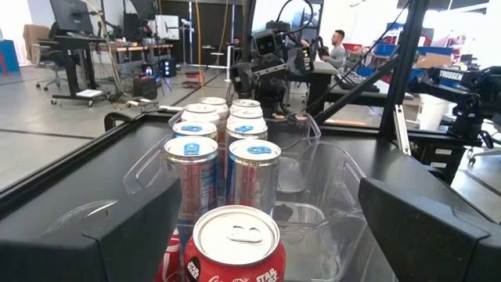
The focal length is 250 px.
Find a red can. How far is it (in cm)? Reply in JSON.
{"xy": [236, 250], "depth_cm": 14.4}
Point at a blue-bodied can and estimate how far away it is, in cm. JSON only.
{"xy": [253, 160], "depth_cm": 23.2}
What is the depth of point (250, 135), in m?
0.298
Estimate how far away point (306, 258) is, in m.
0.302
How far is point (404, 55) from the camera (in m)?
0.676
